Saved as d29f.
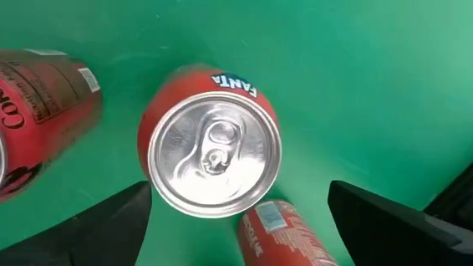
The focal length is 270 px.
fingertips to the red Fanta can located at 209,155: 0.022 m
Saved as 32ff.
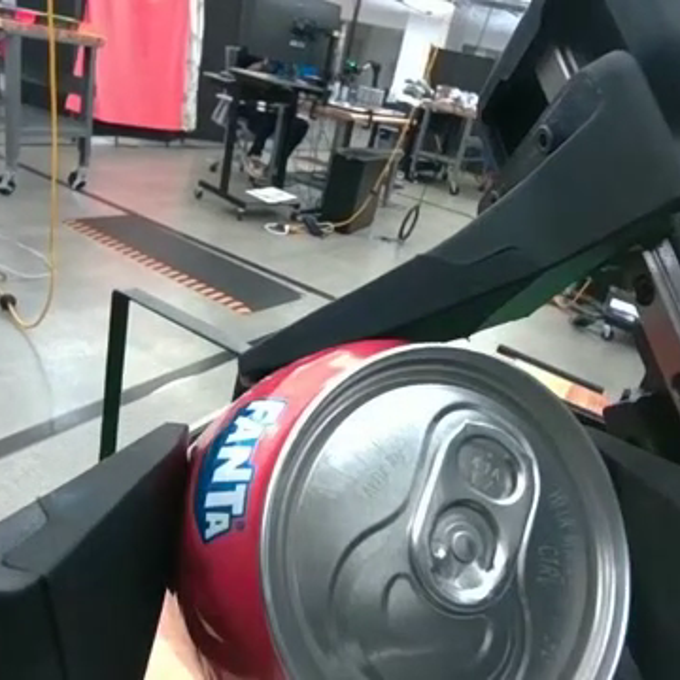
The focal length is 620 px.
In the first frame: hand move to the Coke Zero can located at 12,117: 0.089 m to the left; 0.031 m up; 0.003 m forward
